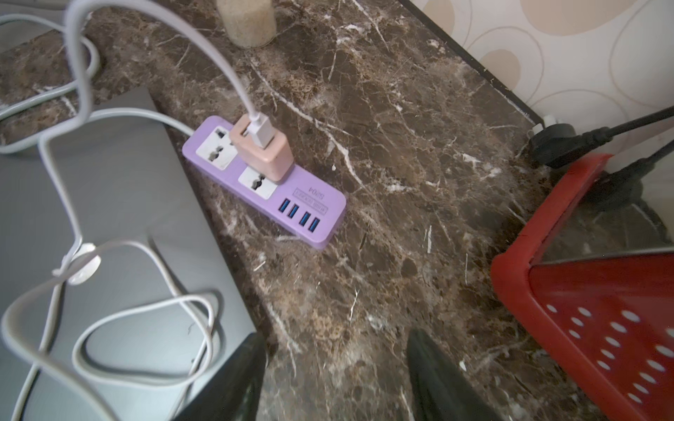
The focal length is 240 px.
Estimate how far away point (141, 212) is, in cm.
21.9
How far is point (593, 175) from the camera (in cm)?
21.4
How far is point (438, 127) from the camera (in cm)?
27.1
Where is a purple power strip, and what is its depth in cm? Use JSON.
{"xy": [303, 202], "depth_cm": 20.8}
